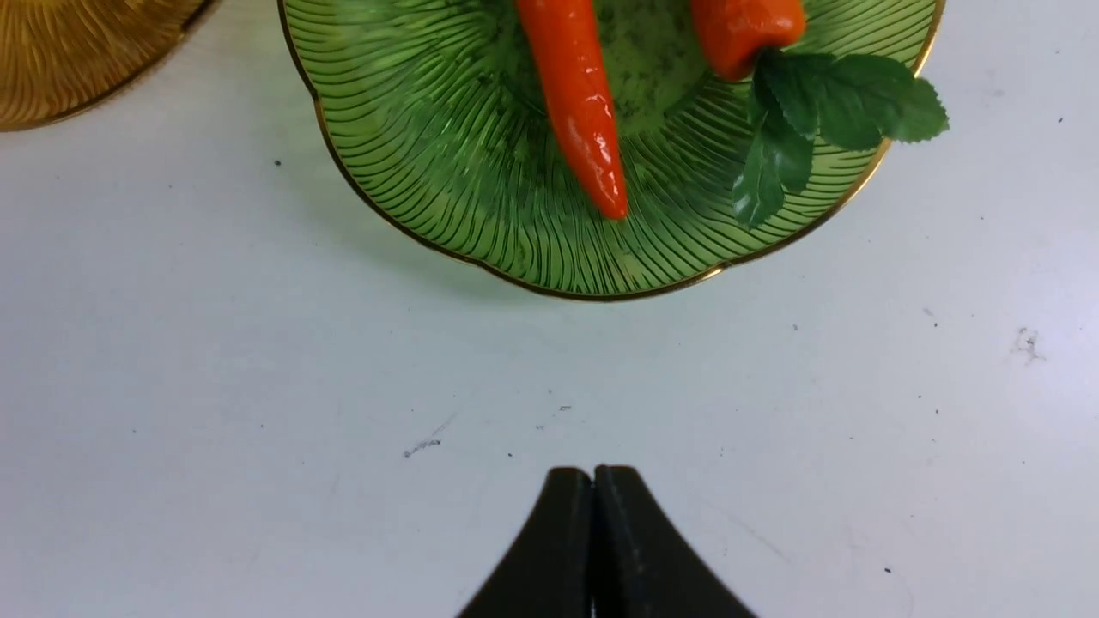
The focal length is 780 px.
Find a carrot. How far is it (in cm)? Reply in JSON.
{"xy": [570, 84], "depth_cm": 30.8}
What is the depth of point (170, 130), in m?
0.353
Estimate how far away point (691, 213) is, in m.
0.319
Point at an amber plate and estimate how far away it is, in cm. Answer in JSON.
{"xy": [81, 45], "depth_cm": 34.6}
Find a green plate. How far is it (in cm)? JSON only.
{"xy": [414, 65], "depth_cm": 33.7}
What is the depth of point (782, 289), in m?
0.328
